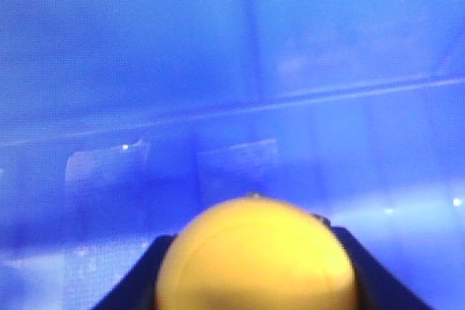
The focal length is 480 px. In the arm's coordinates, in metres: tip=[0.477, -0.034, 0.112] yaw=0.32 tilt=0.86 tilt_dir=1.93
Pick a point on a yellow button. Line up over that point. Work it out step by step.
Yellow button: at (258, 291)
Where the gripper would land: (255, 271)
Error right in the image ≈ 0.002 m
Error up in the image ≈ -0.010 m
Image right, in the arm's axes = (cos(yaw), sin(yaw)) = (cos(0.32), sin(0.32)) = (0.949, 0.315)
Image up, in the arm's axes = (-sin(yaw), cos(yaw)) = (-0.315, 0.949)
Move = error right * image right + error up * image up = 0.002 * (0.949, 0.315) + (-0.010) * (-0.315, 0.949) = (0.005, -0.009) m
Target = tip + move = (0.477, -0.034) + (0.005, -0.009) = (0.482, -0.043) m
Distance to move = sqrt(0.005^2 + (-0.009)^2) = 0.010 m
Lined up to begin with (within 0.02 m)? 0.010 < 0.02, so yes
